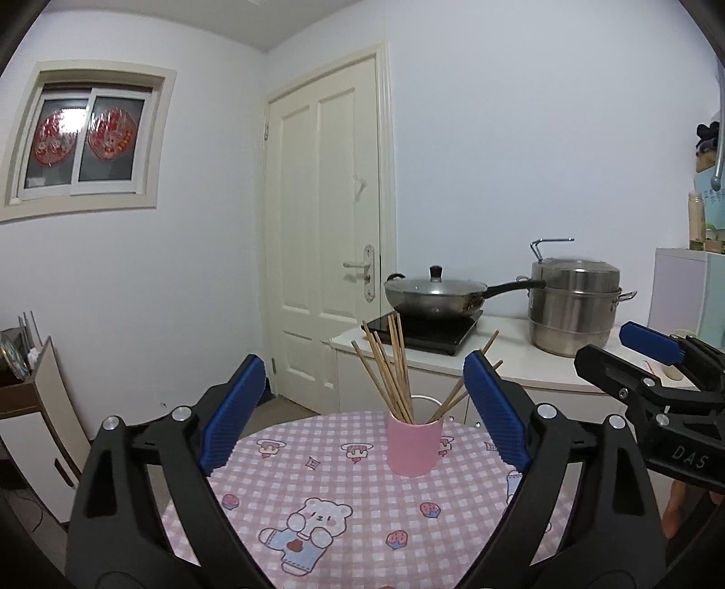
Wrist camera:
distance camera to point (526, 234): 872 mm.
the closed door at (331, 272) depth beyond the pink cup at (413, 446): 1056 mm.
closer one (the steel steamer pot at (573, 308), point (375, 484)): Point (375, 484).
the lidded wok at (435, 299) or the pink checked tablecloth at (345, 508) farther away: The lidded wok.
point (339, 82) observed depth: 1226 mm.
deeper object, point (534, 238) vs point (277, 512): Point (534, 238).
